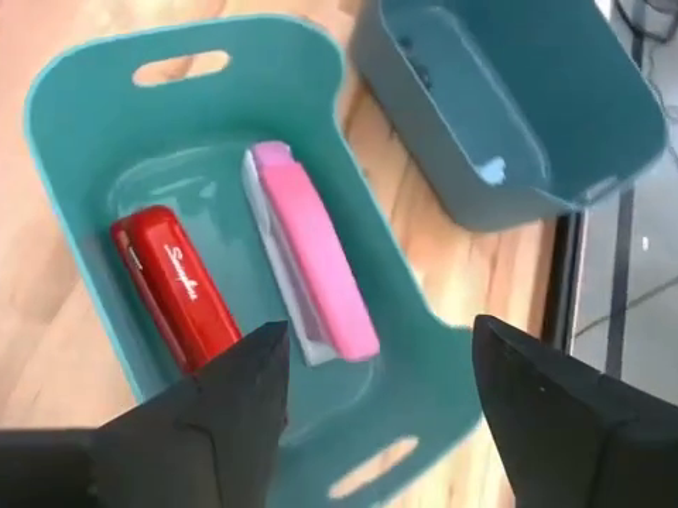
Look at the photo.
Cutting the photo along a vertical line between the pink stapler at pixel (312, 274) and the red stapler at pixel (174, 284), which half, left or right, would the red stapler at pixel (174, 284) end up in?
Left

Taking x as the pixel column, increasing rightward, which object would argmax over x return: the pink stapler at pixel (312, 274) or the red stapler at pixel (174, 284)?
The pink stapler

